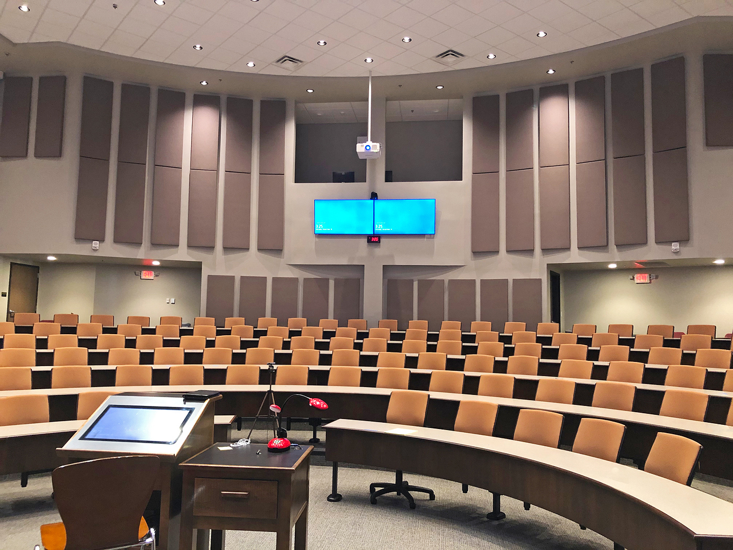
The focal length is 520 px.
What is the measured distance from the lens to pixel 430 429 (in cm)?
463

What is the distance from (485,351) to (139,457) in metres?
6.96

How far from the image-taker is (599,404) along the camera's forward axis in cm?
527

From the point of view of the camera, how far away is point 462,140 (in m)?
13.7

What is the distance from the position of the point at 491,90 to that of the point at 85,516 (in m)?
12.5

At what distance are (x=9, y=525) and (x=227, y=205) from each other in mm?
9832

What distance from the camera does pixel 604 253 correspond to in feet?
37.3

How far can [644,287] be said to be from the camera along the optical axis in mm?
12383

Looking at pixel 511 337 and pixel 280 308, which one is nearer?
pixel 511 337

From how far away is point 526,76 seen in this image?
11.9 meters

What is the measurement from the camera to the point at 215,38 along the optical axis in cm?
1038

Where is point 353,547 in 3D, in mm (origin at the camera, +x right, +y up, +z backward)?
(-92, -1877, -3594)

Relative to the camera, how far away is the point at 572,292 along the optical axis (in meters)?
13.3

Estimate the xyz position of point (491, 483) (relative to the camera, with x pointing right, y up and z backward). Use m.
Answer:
(0.95, -1.58, -3.95)

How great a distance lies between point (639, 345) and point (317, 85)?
29.5 ft

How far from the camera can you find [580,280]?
13219 mm

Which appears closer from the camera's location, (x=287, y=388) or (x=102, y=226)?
(x=287, y=388)

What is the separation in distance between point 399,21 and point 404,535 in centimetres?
875

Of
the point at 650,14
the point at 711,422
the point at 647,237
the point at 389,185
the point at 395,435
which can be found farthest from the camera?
the point at 389,185

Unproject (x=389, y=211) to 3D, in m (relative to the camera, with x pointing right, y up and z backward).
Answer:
(0.55, 1.55, -12.71)

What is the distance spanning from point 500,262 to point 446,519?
28.9 ft

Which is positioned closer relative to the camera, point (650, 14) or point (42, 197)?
point (650, 14)

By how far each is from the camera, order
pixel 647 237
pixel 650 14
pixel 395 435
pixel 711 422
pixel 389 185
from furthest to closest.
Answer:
pixel 389 185
pixel 647 237
pixel 650 14
pixel 711 422
pixel 395 435
